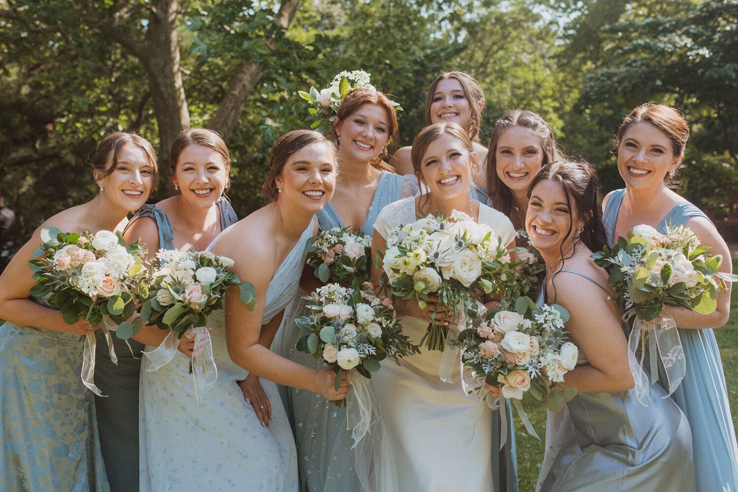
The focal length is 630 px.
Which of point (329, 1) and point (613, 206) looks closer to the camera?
point (613, 206)

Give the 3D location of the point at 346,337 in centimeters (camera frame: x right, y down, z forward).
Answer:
(-12, 50, 342)

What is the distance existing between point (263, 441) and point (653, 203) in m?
2.90

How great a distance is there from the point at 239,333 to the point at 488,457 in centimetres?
171

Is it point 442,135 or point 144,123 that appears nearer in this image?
point 442,135

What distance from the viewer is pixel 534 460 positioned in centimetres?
630

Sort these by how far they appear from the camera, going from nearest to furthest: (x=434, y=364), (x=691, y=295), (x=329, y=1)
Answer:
(x=691, y=295) < (x=434, y=364) < (x=329, y=1)

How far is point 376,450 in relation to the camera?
156 inches

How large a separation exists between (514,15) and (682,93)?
7260 mm

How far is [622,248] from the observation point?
347 centimetres

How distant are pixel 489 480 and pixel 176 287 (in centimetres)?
220

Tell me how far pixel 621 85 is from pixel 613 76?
74 centimetres

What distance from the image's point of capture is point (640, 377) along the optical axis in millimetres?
3496

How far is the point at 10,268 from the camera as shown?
3.88m

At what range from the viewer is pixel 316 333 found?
3504mm

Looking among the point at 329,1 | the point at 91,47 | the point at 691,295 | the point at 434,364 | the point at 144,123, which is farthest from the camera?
the point at 329,1

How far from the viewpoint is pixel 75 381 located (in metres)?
4.16

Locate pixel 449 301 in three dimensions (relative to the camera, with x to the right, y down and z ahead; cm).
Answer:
(43, 30, 338)

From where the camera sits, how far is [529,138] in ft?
15.3

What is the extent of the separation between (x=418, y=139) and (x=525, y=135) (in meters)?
0.94

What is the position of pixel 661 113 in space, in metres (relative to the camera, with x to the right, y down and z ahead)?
(1.88, -0.85, 4.05)

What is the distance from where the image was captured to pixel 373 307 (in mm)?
3576
